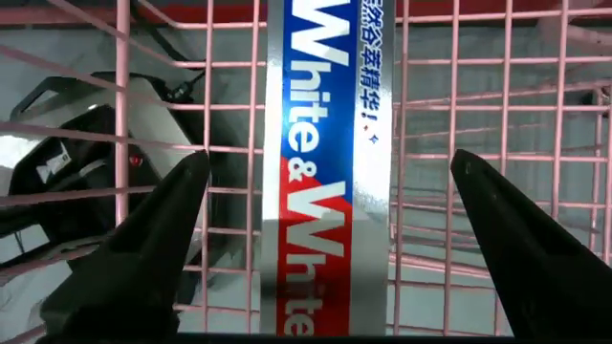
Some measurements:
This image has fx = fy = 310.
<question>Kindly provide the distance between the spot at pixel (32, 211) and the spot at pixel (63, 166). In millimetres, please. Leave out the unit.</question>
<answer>109</answer>
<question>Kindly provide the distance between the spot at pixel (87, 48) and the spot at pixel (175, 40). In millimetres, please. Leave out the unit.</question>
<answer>277</answer>
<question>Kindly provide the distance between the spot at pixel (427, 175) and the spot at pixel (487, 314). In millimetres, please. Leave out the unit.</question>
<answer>339</answer>
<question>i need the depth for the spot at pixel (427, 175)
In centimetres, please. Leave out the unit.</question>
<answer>72.2</answer>
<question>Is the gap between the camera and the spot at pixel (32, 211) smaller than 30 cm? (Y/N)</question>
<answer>N</answer>
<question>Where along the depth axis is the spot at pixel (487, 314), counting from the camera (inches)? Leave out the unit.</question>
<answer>27.5</answer>
